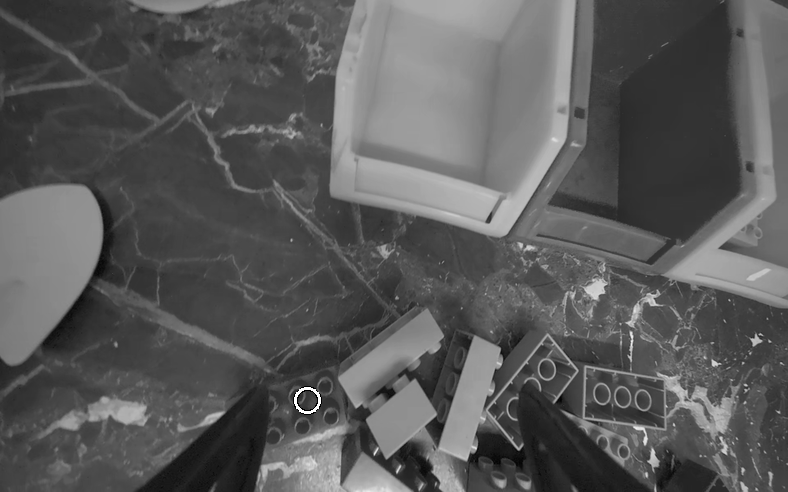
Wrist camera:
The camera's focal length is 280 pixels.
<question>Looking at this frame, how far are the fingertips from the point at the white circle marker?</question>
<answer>Something like 9.0 cm.</answer>
